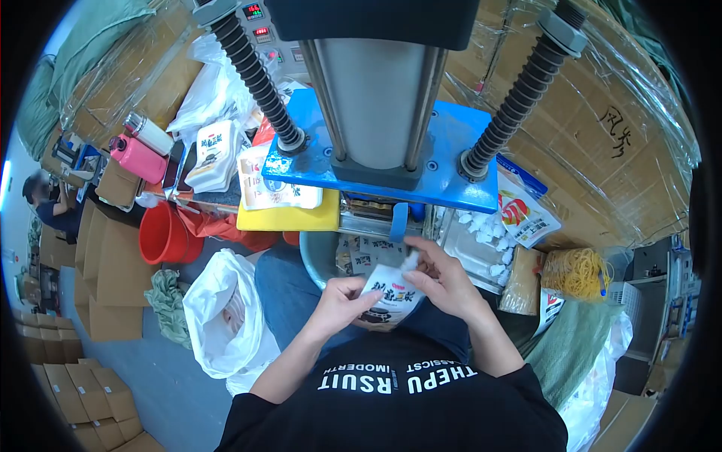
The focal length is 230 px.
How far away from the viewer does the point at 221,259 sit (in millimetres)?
664

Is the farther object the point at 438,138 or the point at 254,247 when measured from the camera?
the point at 254,247

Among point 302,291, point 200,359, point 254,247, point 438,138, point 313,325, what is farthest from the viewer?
point 254,247

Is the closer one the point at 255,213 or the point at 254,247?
the point at 255,213

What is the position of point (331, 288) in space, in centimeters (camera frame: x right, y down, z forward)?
(-3.4, 9.5, 31.9)

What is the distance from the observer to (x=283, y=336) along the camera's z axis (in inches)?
17.70

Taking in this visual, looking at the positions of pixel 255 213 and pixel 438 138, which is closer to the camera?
pixel 438 138

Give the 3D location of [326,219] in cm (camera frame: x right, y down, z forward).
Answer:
(-5.1, -0.5, 41.2)

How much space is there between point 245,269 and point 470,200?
26.36 inches

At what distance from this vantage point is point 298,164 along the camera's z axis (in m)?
0.21

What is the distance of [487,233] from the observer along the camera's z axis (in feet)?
1.26

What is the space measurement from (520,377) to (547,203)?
25.5 centimetres

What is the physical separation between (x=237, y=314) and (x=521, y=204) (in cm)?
107.5

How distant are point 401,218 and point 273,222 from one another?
0.24 m

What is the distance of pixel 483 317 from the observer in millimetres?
254

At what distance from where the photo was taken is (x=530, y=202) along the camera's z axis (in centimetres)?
27.9

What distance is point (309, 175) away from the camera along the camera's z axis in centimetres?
20.9

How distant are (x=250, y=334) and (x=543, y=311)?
783 millimetres

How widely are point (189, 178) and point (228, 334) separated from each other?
0.84 m

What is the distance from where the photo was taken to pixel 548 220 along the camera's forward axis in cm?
27.4

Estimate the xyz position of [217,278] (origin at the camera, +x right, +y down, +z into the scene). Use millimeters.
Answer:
(-467, 191, 670)

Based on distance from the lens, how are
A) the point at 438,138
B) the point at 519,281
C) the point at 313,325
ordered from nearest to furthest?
the point at 438,138
the point at 313,325
the point at 519,281

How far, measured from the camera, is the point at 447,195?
19.4 centimetres
